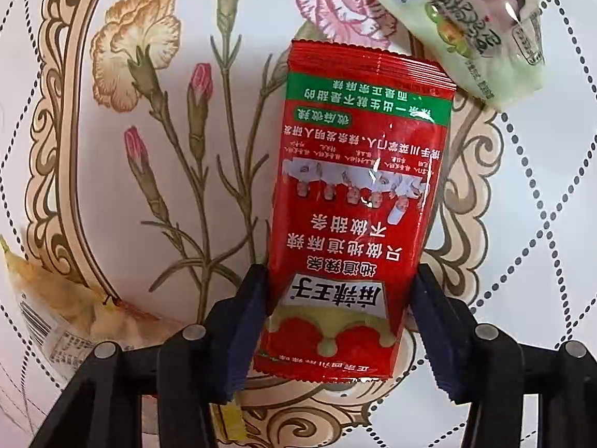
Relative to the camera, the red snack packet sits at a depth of 0.093 m.
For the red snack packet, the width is 0.048 m.
